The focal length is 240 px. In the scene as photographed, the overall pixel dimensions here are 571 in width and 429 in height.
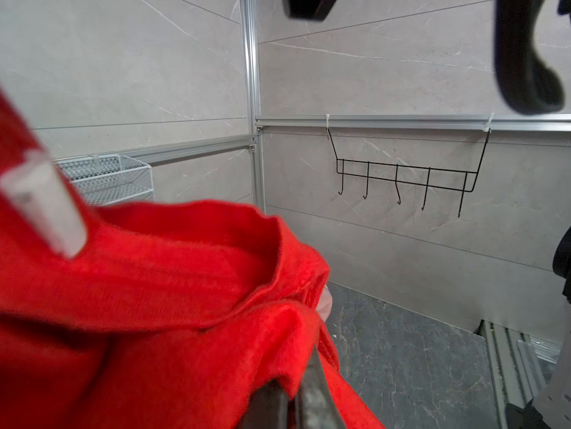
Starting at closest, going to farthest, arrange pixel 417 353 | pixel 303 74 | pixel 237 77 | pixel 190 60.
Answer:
pixel 417 353 → pixel 190 60 → pixel 303 74 → pixel 237 77

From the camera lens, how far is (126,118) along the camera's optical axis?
53.2 centimetres

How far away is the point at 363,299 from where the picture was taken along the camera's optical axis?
28.34 inches

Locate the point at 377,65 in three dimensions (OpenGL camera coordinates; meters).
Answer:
(0.230, 0.348, -0.580)

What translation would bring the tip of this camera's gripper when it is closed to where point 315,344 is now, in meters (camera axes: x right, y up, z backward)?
(0.008, 0.005, 0.011)

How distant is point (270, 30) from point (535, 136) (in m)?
0.71

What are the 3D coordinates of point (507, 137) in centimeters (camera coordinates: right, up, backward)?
(47.2, 15.3, -48.7)

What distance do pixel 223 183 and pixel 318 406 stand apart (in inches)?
30.95

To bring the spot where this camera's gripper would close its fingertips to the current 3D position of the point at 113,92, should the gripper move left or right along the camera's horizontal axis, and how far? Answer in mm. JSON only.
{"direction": "left", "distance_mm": 360}

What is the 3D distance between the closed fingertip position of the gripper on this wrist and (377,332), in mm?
612

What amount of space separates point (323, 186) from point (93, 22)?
0.64 meters

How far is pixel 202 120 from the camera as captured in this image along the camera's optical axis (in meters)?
0.69

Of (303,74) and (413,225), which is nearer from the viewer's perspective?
(413,225)

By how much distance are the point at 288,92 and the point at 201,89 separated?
0.842 feet

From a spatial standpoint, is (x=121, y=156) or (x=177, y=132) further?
(x=177, y=132)

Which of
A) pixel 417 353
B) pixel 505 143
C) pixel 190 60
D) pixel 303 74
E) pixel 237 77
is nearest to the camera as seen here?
pixel 505 143

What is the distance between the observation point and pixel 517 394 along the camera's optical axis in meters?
0.47

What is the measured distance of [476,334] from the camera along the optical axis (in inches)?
23.36

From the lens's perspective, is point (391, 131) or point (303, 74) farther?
point (303, 74)

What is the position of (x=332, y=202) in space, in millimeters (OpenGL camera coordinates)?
(155, 38, -773)

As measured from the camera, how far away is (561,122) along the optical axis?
0.42 meters

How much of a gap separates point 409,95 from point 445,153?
0.16 meters

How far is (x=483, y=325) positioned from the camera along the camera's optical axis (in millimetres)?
620

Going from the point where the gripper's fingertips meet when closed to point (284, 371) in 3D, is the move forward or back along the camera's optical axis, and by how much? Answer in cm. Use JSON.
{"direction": "back", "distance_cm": 2.8}

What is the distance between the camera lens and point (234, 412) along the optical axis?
0.219 ft

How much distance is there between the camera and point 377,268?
2.471ft

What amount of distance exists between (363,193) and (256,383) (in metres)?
0.68
